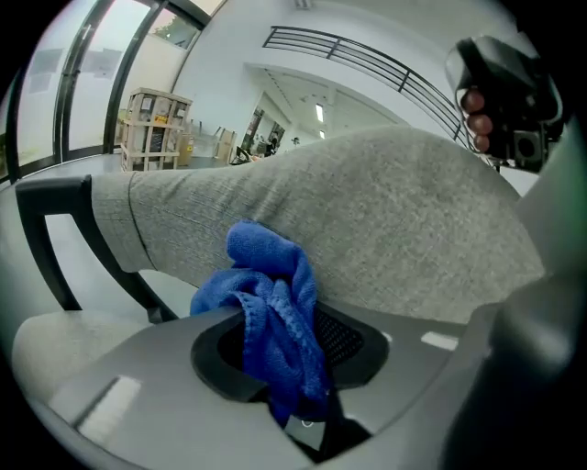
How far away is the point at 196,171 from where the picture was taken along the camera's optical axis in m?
0.109

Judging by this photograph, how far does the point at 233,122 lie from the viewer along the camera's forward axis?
284.6 centimetres

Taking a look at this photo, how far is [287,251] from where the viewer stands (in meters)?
0.099

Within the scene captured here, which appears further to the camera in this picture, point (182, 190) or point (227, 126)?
point (227, 126)

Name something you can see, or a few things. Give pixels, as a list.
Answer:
- cloth (270, 304)

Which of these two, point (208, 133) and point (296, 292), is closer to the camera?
point (296, 292)

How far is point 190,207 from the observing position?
106 millimetres

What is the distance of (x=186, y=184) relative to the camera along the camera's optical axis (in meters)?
0.103

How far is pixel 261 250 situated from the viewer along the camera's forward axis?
0.099 meters

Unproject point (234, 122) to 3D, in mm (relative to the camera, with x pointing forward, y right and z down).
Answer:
(2876, -1430, -2873)

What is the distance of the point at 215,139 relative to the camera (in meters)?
2.513

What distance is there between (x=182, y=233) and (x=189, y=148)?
8.226ft

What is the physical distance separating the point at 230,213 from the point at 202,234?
32 millimetres

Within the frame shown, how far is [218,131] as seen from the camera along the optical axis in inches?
95.02

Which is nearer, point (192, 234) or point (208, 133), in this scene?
point (192, 234)

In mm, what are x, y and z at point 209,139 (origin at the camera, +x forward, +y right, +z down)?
(2376, -1704, -1993)

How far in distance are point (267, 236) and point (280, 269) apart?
2.6 centimetres

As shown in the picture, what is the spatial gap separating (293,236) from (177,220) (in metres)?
0.106
